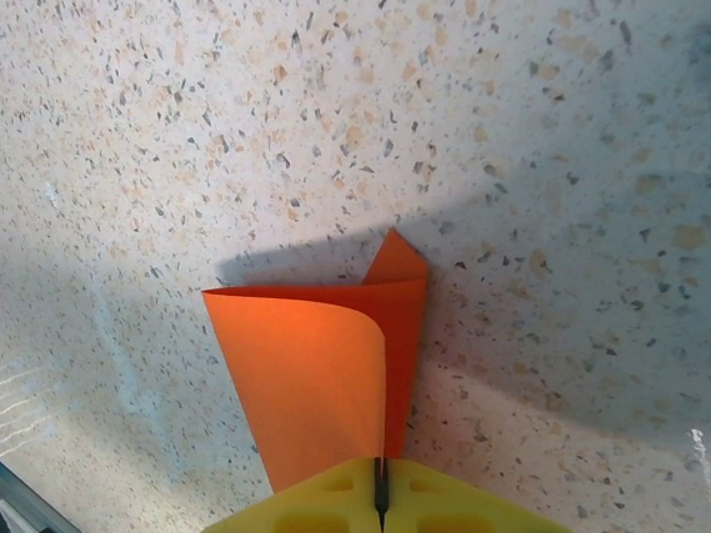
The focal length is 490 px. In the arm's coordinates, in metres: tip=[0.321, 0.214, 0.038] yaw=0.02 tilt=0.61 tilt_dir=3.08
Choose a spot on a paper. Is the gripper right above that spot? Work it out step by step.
Paper: pixel (320, 358)
Where the gripper would land: (457, 407)
Offset right in the image ≈ -0.036 m
Offset up in the image ≈ 0.006 m
Image right, in the arm's axes = (cos(yaw), sin(yaw)) = (cos(0.02), sin(0.02)) = (1.000, 0.020)
Image up, in the arm's axes = (-sin(yaw), cos(yaw)) = (-0.020, 1.000)
Move = offset right * image right + offset up * image up = -0.036 * (1.000, 0.020) + 0.006 * (-0.020, 1.000) = (-0.036, 0.005) m
New position = tip + move = (0.321, 0.214) + (-0.036, 0.005) = (0.285, 0.219) m
Distance to move = sqrt((-0.036)^2 + 0.005^2) = 0.036 m
Lined up (within 0.02 m)? 0.036 >= 0.02, so no
